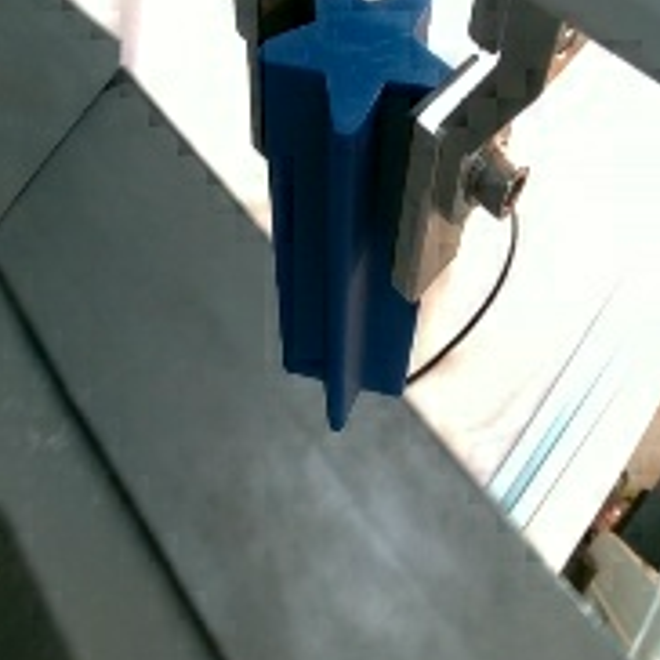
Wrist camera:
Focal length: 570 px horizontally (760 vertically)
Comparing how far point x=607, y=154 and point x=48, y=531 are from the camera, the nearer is point x=48, y=531.
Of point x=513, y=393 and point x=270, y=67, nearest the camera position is point x=270, y=67.
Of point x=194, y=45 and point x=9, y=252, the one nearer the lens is point x=9, y=252.
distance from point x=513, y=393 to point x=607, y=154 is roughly 18.5 cm
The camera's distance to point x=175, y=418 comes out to 42.1 cm.
